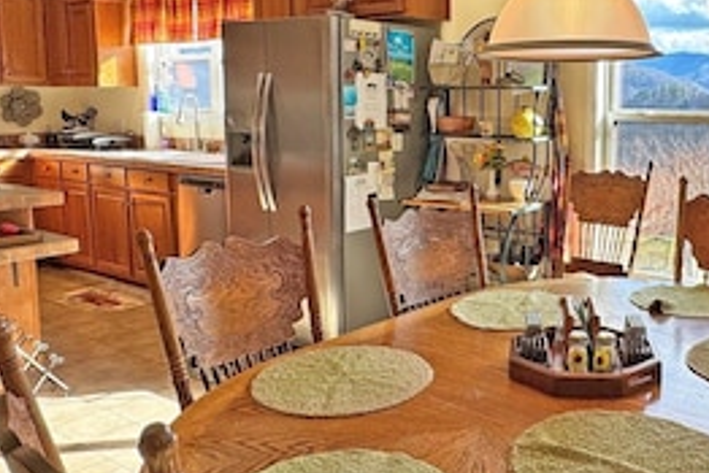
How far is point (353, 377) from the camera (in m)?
1.759
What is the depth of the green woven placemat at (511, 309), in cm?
230.5
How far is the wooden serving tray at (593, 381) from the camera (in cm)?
171.9
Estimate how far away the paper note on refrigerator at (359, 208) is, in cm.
455.1
